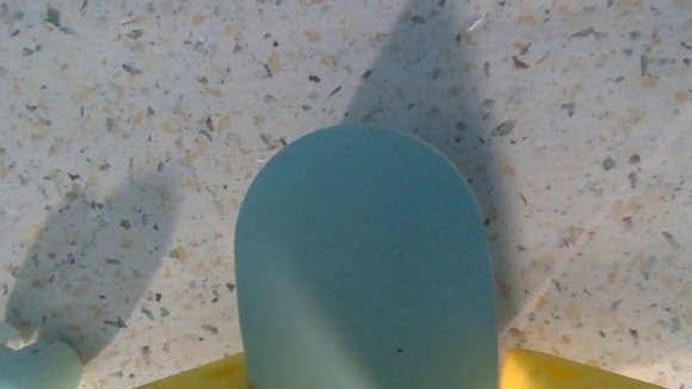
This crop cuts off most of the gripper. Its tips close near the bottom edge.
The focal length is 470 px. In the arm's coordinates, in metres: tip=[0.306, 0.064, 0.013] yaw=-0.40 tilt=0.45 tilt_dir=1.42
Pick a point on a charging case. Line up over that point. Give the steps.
Charging case: at (363, 289)
Spot straight below the gripper: (390, 372)
Error right in the picture ≈ -0.001 m
Error up in the picture ≈ 0.021 m
Picture right, in the arm's axes = (cos(yaw), sin(yaw)) = (cos(-0.40), sin(-0.40)) = (0.921, -0.389)
Picture up, in the arm's axes = (-sin(yaw), cos(yaw)) = (0.389, 0.921)
Move = error right * picture right + error up * picture up = -0.001 * (0.921, -0.389) + 0.021 * (0.389, 0.921) = (0.007, 0.020) m
Target = tip + move = (0.306, 0.064) + (0.007, 0.020) = (0.313, 0.084) m
Length of the move = sqrt(0.007^2 + 0.020^2) = 0.021 m
Lined up to begin with (within 0.02 m)? 0.021 >= 0.02, so no
